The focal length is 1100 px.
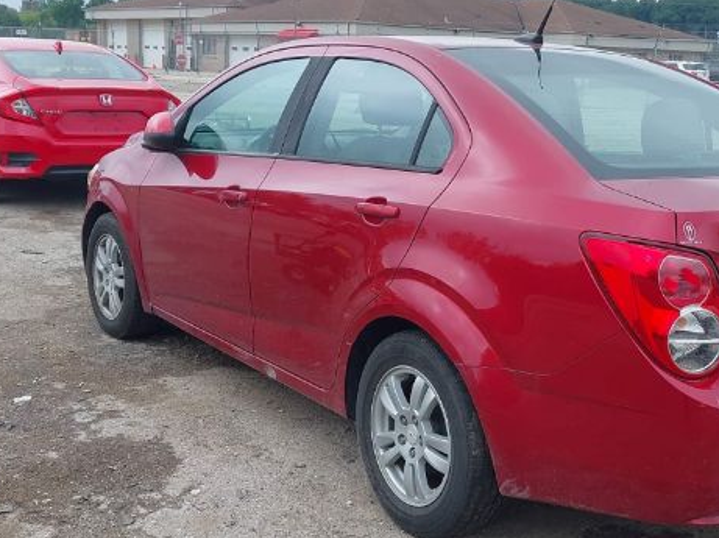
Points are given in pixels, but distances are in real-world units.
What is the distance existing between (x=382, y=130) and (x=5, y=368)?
260cm

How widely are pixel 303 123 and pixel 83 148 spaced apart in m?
5.83

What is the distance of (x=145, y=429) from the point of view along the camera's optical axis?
4730 millimetres

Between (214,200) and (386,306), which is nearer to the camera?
(386,306)

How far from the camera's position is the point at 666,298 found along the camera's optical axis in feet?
9.40

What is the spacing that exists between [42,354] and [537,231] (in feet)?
11.3

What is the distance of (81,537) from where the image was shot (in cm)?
376

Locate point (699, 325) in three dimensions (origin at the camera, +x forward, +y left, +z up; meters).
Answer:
(2.88, -0.91, -0.15)

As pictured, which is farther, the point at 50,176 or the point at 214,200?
the point at 50,176

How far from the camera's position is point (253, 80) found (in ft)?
16.1

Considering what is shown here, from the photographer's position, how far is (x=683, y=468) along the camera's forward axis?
9.46 ft

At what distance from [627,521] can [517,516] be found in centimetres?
40

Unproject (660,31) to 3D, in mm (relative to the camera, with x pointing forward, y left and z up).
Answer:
(58782, -16419, 12951)

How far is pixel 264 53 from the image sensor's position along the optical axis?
494 cm

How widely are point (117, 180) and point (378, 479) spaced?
99.2 inches

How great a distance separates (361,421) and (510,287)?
0.98 metres

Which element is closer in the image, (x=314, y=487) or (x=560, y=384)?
(x=560, y=384)

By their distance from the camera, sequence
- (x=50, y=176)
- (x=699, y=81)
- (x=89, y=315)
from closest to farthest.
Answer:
(x=699, y=81), (x=89, y=315), (x=50, y=176)

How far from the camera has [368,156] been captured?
3967 mm

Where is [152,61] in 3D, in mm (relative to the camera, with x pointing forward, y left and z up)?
(68996, 12804, 12863)

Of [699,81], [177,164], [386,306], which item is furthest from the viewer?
[177,164]

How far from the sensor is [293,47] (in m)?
4.76

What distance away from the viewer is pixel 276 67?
15.7 ft
